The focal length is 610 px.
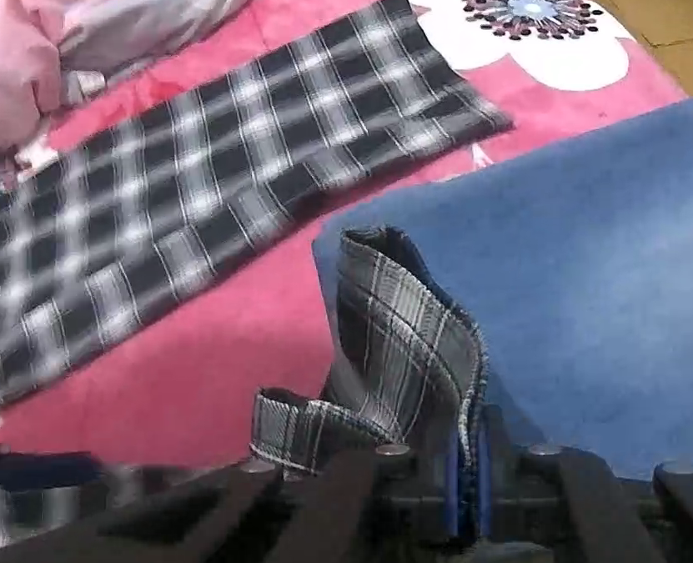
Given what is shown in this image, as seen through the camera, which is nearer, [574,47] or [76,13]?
[574,47]

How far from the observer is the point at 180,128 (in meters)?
0.532

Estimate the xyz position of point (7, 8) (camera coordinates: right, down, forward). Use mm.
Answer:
(-368, -276, 536)

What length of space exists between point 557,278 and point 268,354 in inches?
7.47

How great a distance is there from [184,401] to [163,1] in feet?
1.430

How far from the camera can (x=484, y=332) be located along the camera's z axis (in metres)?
0.233

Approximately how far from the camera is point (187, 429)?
1.161ft

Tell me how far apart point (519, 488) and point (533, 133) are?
1.198 feet

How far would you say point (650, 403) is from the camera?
19.5 centimetres

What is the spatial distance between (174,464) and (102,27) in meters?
0.466

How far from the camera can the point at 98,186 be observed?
523 mm

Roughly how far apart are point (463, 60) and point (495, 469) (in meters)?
0.443

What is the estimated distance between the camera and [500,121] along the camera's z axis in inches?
16.48

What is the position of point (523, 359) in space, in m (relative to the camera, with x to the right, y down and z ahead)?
(0.065, 0.029, 0.221)

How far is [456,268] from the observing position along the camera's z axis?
0.254 m

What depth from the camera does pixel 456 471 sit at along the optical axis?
9.7 centimetres

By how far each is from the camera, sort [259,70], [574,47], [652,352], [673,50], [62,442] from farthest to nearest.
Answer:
[673,50] > [259,70] > [574,47] > [62,442] > [652,352]

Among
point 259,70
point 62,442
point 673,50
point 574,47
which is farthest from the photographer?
point 673,50

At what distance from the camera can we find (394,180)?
0.420 m

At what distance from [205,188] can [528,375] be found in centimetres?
33.1

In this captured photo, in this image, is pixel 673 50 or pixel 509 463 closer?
pixel 509 463

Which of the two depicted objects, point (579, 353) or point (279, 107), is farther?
point (279, 107)

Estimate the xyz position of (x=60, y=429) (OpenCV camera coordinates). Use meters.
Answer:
(-0.197, 0.098, 0.382)
